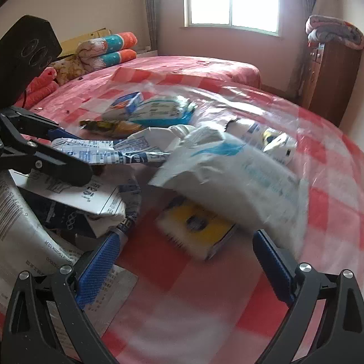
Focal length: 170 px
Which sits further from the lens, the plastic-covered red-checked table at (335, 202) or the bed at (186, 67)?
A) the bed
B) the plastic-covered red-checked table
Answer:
A
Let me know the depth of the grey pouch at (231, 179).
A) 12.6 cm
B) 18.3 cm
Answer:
A
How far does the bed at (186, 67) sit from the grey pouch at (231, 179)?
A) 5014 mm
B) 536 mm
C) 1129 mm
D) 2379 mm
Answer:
C
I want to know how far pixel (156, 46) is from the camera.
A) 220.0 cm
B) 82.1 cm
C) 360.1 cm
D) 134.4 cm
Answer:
A
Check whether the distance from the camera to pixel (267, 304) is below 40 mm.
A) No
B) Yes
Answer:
A
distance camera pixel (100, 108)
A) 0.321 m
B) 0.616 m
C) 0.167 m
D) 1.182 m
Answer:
A
